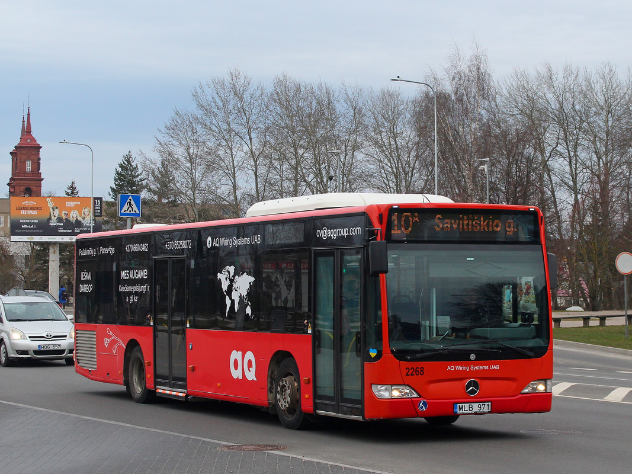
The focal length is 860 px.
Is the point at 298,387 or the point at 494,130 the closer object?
the point at 298,387

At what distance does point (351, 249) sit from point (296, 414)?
7.72 ft

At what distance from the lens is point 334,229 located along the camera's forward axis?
10.7 m

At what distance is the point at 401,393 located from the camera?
962 cm

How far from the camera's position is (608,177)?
58.8 meters

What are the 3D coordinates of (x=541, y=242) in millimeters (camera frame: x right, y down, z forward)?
(2780, 69, 10602)

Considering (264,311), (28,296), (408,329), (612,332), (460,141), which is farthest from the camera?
(460,141)

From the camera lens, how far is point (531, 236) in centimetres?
1059

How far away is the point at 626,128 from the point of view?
2337 inches

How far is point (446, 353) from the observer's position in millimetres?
9781

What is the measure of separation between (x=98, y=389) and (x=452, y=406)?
32.0ft

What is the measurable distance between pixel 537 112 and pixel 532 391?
174 feet

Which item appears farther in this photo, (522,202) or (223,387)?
(522,202)

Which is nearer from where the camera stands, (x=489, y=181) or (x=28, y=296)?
(x=28, y=296)

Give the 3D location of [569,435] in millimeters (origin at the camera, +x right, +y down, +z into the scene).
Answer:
(3068, 2405, 10411)

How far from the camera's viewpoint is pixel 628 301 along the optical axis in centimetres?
5761

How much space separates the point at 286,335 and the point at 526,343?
3079 millimetres

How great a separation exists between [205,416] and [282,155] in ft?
153

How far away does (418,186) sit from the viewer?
198 ft

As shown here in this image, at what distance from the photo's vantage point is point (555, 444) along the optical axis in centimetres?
976

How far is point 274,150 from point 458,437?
162 feet

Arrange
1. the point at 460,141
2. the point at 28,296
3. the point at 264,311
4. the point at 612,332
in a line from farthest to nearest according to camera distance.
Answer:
the point at 460,141 → the point at 612,332 → the point at 28,296 → the point at 264,311

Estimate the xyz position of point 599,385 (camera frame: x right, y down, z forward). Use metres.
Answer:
(5.65, 2.96, 17.17)
